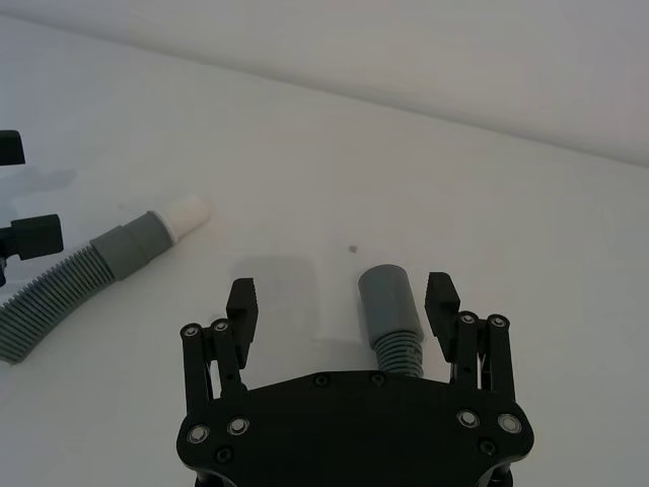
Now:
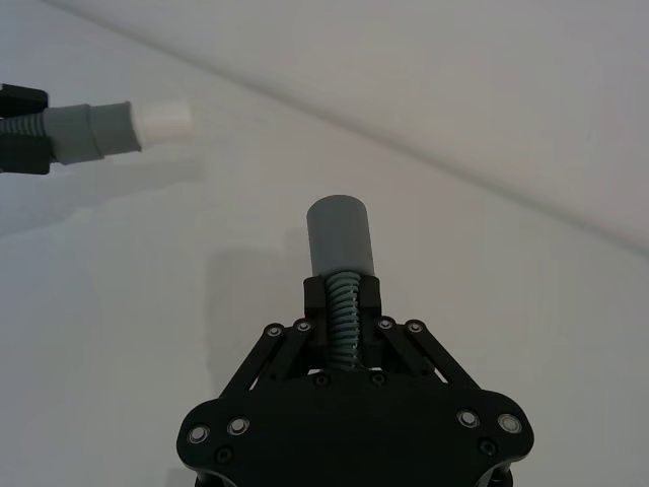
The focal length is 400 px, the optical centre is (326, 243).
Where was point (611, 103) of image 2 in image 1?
[623, 15]
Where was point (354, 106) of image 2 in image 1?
[353, 71]
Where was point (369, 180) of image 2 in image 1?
[381, 139]
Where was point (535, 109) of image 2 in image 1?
[541, 38]
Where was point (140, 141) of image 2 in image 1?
moved
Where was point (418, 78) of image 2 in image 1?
[414, 29]
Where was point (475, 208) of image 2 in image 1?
[492, 151]
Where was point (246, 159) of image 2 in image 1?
[255, 138]
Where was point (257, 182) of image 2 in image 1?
[268, 157]
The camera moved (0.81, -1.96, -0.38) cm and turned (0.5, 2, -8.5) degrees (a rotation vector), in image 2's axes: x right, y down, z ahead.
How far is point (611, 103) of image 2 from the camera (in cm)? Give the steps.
Match in image 1: (623, 15)
Lens distortion: small
Without the rotation = (623, 15) rotated by (-0.5, -2, 8.5) degrees = (630, 69)
Disparity in y = 69 − 103 = -34 px
Pixels from centre = 69 − 243 = -174 px
Depth = (focal length × move down − pixels from centre × move ahead) / disparity = (400 × (-1.96) − (-174) × (-0.38)) / (-34) = (-784 − 66.12) / (-34) = -850.12 / (-34) = 25.0 cm
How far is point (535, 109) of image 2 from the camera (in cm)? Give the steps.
Match in image 1: (541, 38)
Lens distortion: small
Without the rotation = (541, 38) rotated by (-0.5, -2, 8.5) degrees = (549, 78)
Disparity in y = 78 − 109 = -31 px
Pixels from centre = 78 − 243 = -165 px
Depth = (focal length × move down − pixels from centre × move ahead) / disparity = (400 × (-1.96) − (-165) × (-0.38)) / (-31) = (-784 − 62.7) / (-31) = -846.7 / (-31) = 27.3 cm
